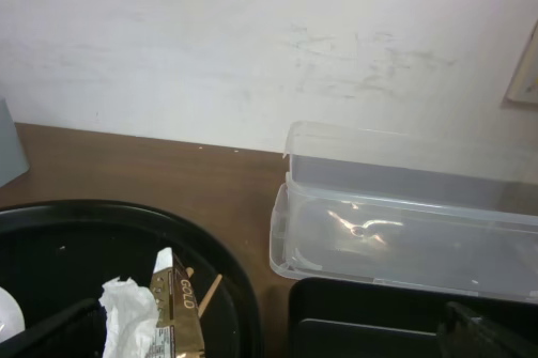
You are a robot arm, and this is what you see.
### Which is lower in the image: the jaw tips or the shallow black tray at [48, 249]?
The jaw tips.

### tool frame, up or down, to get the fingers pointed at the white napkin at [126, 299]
Down.

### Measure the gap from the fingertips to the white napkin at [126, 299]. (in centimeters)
16 cm.

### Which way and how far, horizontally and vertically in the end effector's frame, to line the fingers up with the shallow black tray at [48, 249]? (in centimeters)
Left by 23 cm; down by 13 cm.

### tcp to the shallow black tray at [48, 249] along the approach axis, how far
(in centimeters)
22 cm.

